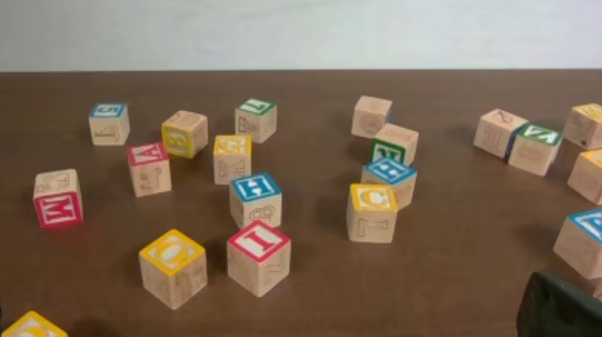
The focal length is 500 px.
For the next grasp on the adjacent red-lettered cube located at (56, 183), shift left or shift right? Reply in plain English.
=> I'm going with left.
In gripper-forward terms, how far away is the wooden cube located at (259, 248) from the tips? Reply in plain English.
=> Roughly 17.8 centimeters.
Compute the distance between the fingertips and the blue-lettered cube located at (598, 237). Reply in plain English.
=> Roughly 32.2 centimeters.
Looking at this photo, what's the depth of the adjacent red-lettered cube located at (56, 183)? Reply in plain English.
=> That's 37.5 centimeters.
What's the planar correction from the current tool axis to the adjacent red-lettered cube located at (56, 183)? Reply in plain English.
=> Move the gripper 14.1 centimeters left and 12.5 centimeters down.
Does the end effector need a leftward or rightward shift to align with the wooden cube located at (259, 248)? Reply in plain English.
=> Right, I think.
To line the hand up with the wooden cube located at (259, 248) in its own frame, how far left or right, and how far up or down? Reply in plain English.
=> The in-plane displacement from the gripper axis to the wooden cube located at (259, 248) amounts to 1.0 centimeters right and 12.7 centimeters down.
